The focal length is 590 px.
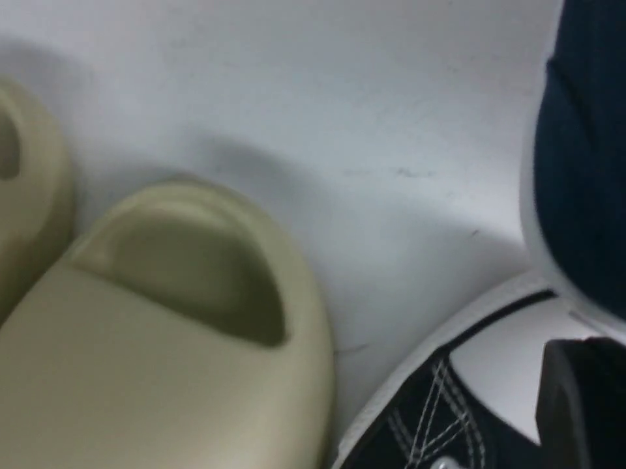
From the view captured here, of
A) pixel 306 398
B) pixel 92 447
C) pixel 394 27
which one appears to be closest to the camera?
pixel 92 447

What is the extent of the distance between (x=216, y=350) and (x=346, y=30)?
12.9 centimetres

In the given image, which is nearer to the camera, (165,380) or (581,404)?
(581,404)

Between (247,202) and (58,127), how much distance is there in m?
0.086

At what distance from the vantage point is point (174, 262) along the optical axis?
210 mm

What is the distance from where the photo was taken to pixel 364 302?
0.706 feet

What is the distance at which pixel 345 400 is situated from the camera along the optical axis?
0.692 ft

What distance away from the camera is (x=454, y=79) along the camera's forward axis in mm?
217

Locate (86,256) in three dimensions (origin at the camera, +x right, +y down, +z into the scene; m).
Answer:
(-0.076, 0.008, 0.204)

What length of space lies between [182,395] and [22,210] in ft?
0.292

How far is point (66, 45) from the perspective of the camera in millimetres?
243

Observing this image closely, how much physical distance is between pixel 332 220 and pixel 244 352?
6.5 centimetres

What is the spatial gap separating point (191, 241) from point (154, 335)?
45 millimetres

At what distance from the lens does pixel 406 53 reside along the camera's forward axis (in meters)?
0.221

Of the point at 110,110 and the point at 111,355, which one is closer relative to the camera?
the point at 111,355

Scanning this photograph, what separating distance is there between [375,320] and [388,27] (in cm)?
11.0

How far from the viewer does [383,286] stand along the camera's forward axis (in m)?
0.215

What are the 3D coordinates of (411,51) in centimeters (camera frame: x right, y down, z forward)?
(3.7, -6.8, 22.1)

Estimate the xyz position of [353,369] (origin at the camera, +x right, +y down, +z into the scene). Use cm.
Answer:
(1.4, 4.9, 21.2)

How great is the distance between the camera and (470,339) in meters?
0.169

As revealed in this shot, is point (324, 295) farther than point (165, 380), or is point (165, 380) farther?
point (324, 295)

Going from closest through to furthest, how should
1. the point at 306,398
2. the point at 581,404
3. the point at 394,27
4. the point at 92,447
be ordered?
the point at 581,404 < the point at 92,447 < the point at 306,398 < the point at 394,27

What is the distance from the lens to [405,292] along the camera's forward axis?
0.213 metres
